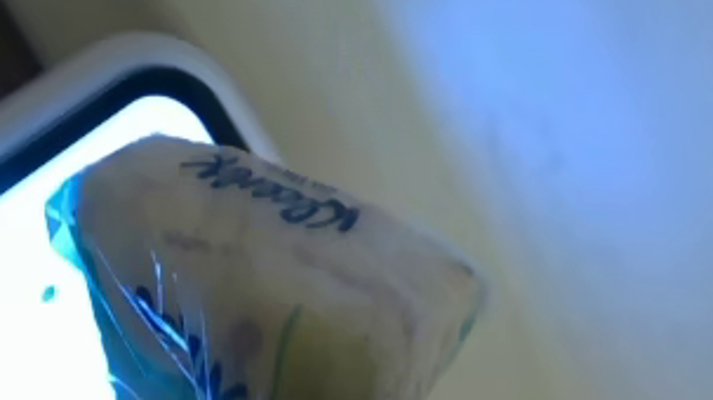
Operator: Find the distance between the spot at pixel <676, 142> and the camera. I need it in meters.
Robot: 0.18
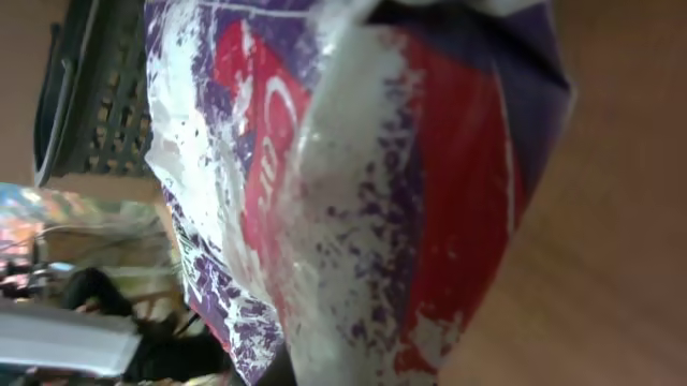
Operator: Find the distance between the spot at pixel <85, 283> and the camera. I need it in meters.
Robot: 1.60
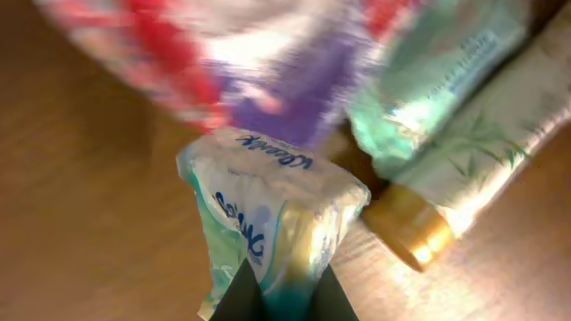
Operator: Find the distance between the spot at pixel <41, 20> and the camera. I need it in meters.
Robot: 0.17
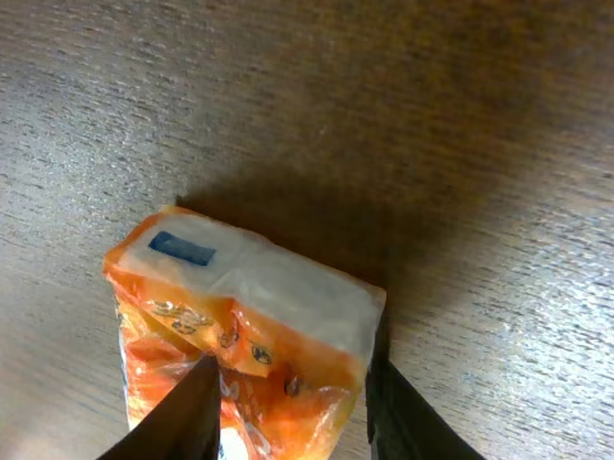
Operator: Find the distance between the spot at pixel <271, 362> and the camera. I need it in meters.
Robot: 0.08
